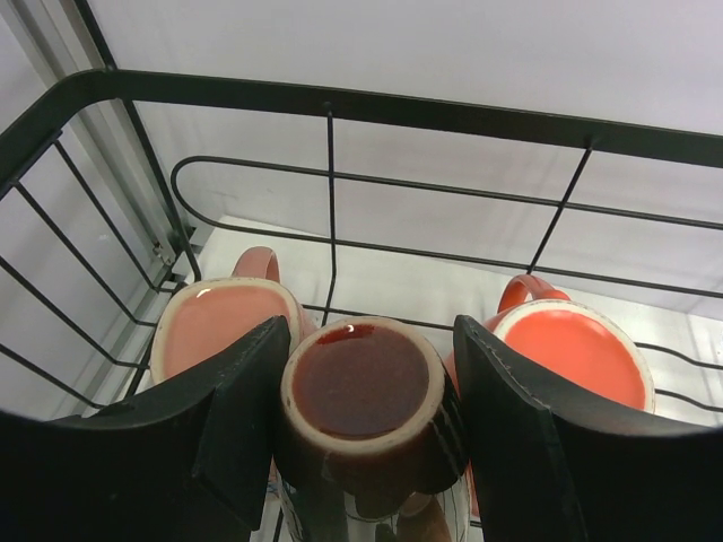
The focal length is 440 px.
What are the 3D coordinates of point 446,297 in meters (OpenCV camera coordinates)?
(0.055, 0.018, 0.308)

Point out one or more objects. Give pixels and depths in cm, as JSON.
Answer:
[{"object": "orange mug", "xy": [571, 351], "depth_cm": 15.8}, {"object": "salmon-pink mug", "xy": [216, 322], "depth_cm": 15.4}, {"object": "dark brown mug", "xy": [362, 378], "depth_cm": 10.5}]

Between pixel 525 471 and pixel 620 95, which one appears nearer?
pixel 525 471

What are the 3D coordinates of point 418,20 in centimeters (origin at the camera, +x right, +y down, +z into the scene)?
(2.3, -11.2, 19.6)

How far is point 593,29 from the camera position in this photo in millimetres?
183

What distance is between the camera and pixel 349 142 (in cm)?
24.9

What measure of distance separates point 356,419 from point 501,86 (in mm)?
180

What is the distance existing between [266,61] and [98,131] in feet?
0.377

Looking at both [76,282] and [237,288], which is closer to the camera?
[237,288]

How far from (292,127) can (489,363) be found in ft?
0.636

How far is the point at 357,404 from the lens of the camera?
0.100 metres

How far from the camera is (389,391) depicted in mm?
102

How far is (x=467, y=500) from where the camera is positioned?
0.113 metres

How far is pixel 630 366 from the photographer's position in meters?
0.153

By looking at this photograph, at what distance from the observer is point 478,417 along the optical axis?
0.106 meters

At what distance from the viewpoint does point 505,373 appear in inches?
3.68
